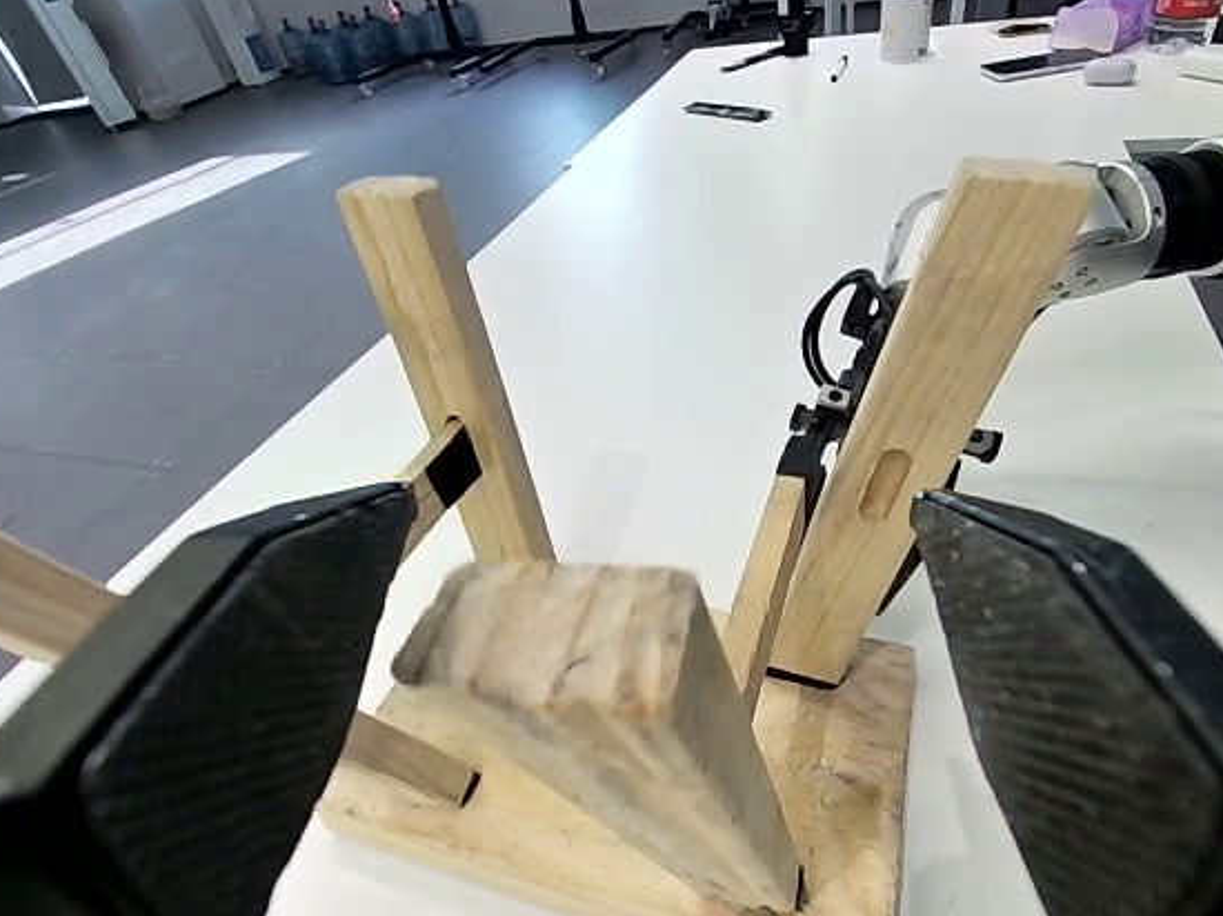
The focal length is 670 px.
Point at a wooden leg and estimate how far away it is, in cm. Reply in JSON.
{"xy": [1012, 216], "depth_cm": 17.0}
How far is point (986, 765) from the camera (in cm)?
8.1
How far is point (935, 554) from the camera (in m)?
0.093
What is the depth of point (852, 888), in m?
0.232
